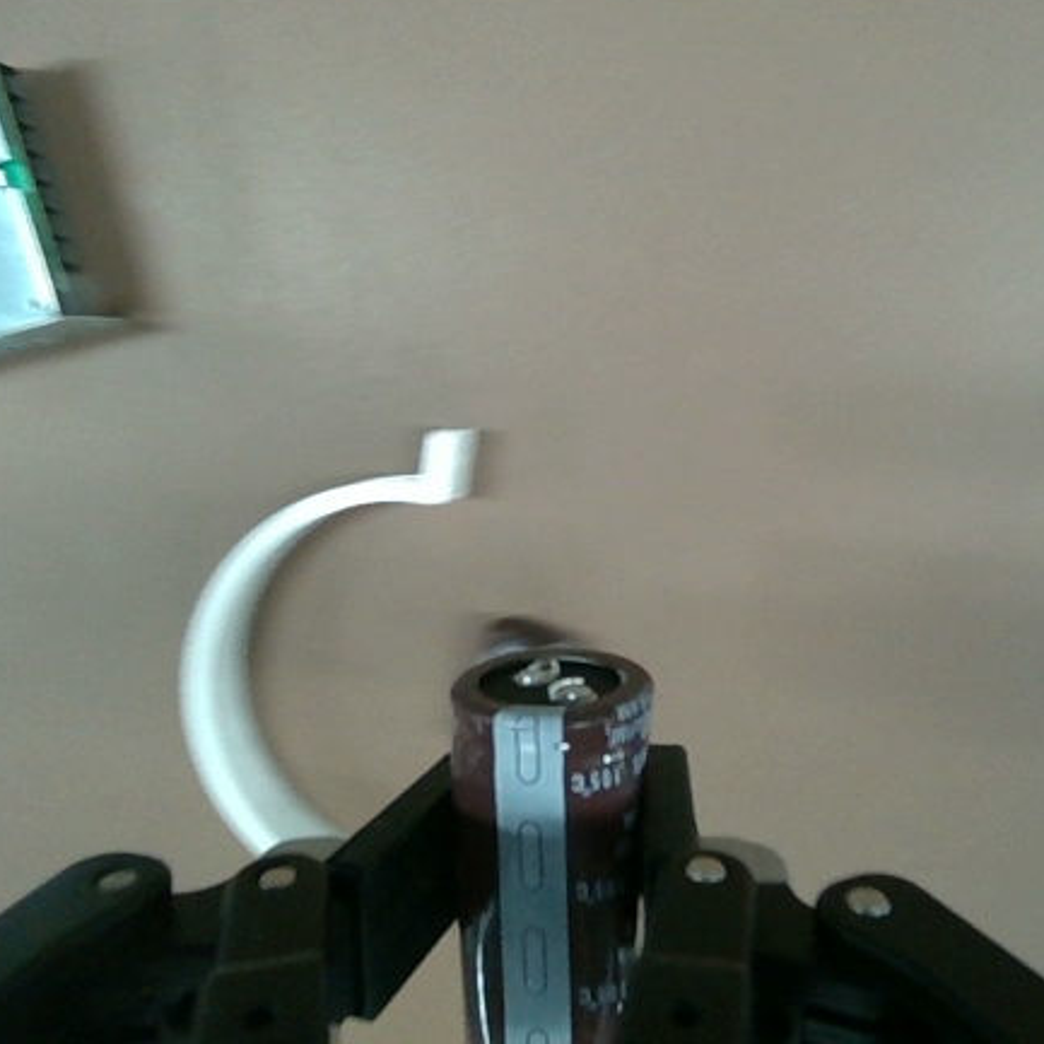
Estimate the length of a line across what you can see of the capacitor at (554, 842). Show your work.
Real span ≈ 2.4 cm
Opposite edges: (461, 842), (635, 842)
Span in pixels = 635 - 461 = 174 px
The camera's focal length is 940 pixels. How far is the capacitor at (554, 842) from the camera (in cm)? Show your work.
Depth = focal length · real span / span in pixels = 940 · 2.4 / 174 = 13.0 cm
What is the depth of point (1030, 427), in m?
0.318
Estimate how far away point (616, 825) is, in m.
0.129
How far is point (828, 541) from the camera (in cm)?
33.1
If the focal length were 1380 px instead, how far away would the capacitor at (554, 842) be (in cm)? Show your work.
Depth = focal length · real span / span in pixels = 1380 · 2.4 / 174 = 19.0 cm
